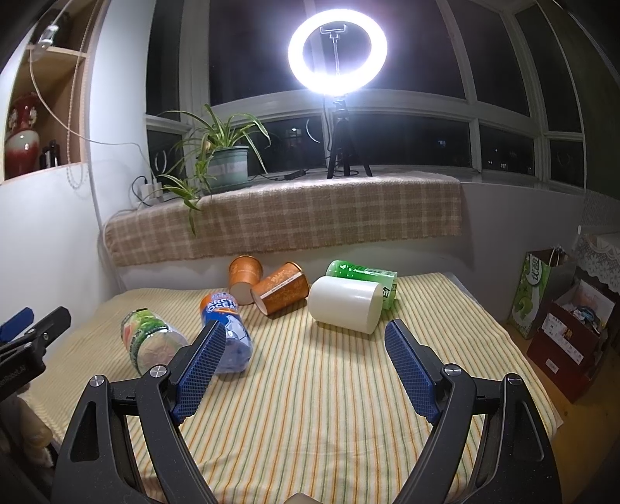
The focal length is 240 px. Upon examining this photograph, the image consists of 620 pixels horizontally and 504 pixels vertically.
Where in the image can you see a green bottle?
(364,275)

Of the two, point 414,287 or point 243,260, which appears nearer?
point 414,287

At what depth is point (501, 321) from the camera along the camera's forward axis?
0.594m

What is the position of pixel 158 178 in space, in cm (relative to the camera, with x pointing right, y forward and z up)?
(-62.9, 84.0, 34.0)

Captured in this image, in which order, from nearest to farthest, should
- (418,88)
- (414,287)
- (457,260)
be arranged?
(414,287) < (457,260) < (418,88)

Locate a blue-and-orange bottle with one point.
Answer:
(229, 324)

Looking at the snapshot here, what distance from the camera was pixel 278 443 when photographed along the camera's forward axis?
0.185 meters

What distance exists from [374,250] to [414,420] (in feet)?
1.236

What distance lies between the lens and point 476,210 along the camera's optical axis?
0.464 m

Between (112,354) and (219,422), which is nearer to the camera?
(219,422)

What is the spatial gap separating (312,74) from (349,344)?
0.625 meters

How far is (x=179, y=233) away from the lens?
0.514 m

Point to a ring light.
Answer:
(337, 51)

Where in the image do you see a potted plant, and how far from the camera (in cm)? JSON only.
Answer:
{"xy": [220, 162], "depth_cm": 56.8}

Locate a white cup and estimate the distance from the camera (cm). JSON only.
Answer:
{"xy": [345, 305], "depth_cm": 31.8}

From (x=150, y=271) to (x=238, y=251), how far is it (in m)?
0.283

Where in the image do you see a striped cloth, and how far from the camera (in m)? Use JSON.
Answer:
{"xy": [310, 387], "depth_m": 0.255}

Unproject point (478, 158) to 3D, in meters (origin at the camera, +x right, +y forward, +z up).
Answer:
(1.065, 1.083, 0.610)

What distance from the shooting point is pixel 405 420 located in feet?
0.621

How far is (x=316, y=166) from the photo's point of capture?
1238 mm

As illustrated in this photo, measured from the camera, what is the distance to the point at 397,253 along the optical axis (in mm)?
513

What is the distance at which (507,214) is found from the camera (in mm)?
458

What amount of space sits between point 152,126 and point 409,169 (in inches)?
51.66
